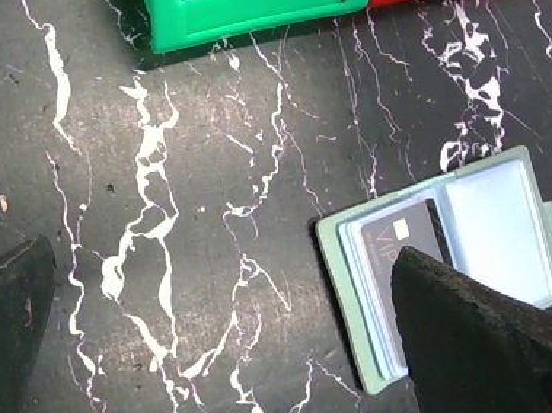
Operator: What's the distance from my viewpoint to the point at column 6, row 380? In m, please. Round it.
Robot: 0.12
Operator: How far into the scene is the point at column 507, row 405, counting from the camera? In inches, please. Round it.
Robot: 4
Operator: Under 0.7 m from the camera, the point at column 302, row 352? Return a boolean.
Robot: True
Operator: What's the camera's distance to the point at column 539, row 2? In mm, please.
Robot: 394
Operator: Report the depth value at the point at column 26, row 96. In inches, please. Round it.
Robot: 10
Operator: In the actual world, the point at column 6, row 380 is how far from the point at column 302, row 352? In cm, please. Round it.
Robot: 22
